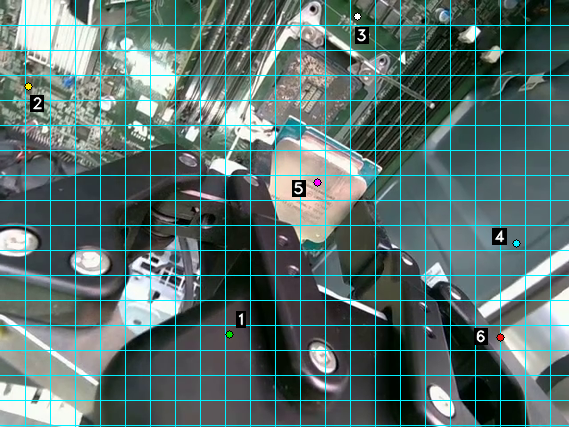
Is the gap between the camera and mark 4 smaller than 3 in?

no

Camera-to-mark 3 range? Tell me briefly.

Seen from the camera, mark 3 lies at a depth of 8.6 in.

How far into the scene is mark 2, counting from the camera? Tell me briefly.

In this image, the depth of mark 2 is roughly 9.7 in.

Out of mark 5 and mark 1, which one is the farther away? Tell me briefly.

Of mark 5 and mark 1, the one sitting further away is mark 5.

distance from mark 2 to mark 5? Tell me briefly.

The distance separating mark 2 and mark 5 is roughly 9.1 in.

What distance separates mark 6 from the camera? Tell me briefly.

The camera sees mark 6 at a depth of 4.0 in.

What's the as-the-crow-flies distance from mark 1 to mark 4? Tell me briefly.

Taking depth into account, mark 1 and mark 4 are 5.9 in apart.

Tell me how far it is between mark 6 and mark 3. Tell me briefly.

Measured point to point, mark 6 and mark 3 are 7.8 in apart.

